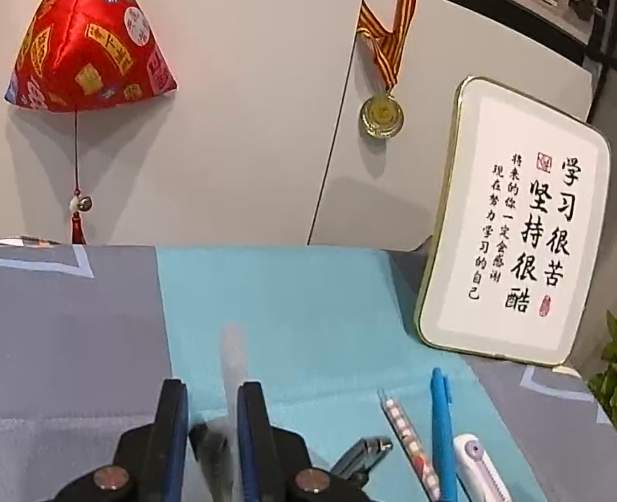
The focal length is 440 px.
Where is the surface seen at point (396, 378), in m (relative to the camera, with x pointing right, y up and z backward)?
(0.072, -0.098, -0.331)

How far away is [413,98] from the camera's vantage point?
613 millimetres

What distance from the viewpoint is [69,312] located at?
0.298 meters

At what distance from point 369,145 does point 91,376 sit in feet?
1.669

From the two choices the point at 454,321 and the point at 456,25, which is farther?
the point at 456,25

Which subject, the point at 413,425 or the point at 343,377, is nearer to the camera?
the point at 413,425

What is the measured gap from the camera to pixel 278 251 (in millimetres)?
439

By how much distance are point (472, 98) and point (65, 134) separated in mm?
478

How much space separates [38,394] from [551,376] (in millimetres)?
448

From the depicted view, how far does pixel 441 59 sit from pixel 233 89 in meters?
0.312

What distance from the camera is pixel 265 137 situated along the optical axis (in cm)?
58.4

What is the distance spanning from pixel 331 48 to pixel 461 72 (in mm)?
218

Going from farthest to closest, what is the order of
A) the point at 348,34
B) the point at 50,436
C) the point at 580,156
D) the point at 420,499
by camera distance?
the point at 348,34 > the point at 580,156 > the point at 420,499 > the point at 50,436

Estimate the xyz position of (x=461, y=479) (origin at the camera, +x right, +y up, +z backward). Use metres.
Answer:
(0.112, -0.150, -0.258)

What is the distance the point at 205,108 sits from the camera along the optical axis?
0.535m

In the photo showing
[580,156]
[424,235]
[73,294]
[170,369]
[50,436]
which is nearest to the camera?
[50,436]

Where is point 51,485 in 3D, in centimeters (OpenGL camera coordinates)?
(-13.6, -13.0, -18.4)

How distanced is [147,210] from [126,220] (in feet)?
0.116

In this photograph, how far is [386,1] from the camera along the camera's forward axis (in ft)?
1.711

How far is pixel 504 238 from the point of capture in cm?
36.6

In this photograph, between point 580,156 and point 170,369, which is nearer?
point 170,369

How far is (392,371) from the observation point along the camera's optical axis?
13.28 inches

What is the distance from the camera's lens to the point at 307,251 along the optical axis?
0.455m
